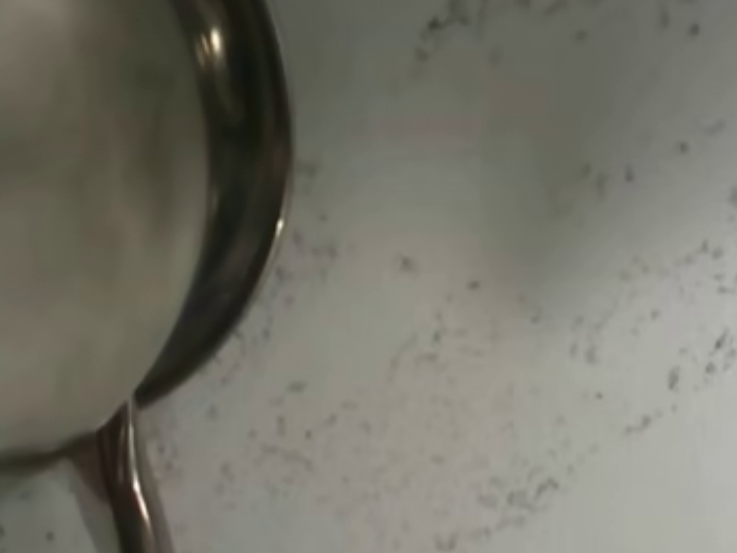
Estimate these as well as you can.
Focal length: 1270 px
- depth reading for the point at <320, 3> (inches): 6.3
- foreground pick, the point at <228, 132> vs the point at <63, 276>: point at <63, 276>
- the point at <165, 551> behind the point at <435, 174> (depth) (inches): 1.2
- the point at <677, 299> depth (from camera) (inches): 6.5
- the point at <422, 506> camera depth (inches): 7.2
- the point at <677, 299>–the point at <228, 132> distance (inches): 2.4
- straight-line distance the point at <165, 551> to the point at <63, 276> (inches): 3.7
